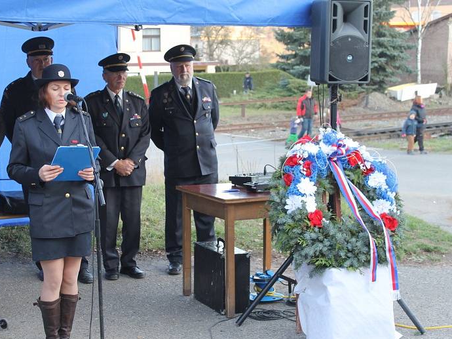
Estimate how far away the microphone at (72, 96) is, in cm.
399.8
